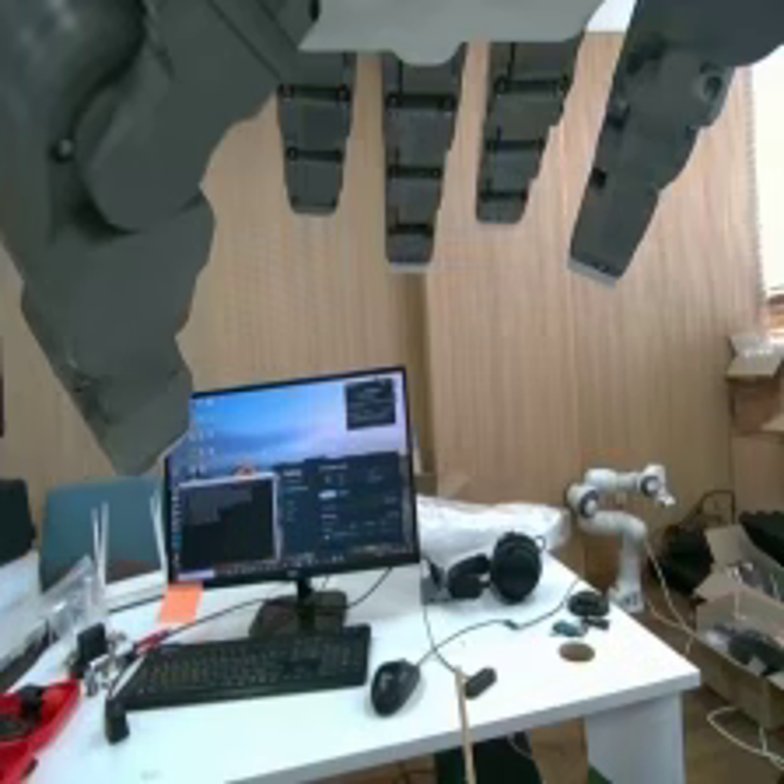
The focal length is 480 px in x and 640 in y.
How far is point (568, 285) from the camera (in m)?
2.733
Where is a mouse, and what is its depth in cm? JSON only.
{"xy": [393, 680], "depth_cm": 74.8}
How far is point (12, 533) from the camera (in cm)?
111.9
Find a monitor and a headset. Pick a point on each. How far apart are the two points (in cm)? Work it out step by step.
Monitor: pixel (292, 481), depth ≈ 103.6 cm
Headset: pixel (512, 568), depth ≈ 100.8 cm
Gap in the image plane ≈ 48.9 cm
Depth gap = 103.6 - 100.8 = 2.8 cm
Straight-line distance = √(gap in the image plane² + depth gap²) = √(48.9² + 2.8²) = 49.0 cm
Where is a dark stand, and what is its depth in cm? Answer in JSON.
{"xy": [309, 610], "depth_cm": 103.9}
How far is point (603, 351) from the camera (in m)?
2.858
